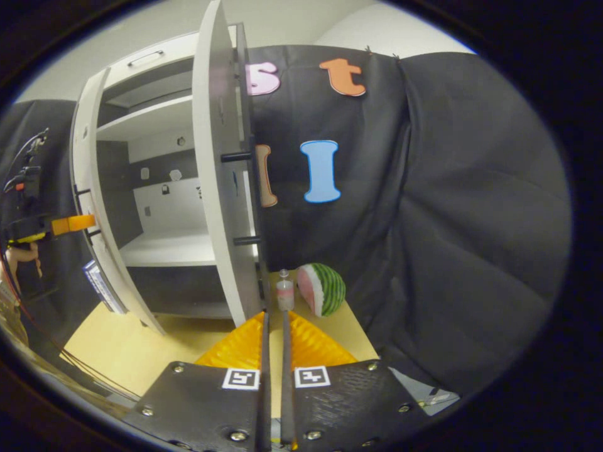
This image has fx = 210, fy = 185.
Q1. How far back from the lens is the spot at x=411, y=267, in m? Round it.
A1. 0.64 m from the camera.

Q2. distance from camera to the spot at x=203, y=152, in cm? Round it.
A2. Maybe 13 cm.

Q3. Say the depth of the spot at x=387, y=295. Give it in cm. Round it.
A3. The camera is 76 cm from the spot at x=387, y=295.

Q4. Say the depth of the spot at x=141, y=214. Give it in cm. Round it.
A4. The spot at x=141, y=214 sits about 49 cm away.

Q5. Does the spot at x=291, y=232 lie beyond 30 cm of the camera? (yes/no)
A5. yes

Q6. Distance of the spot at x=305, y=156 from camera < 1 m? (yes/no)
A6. yes

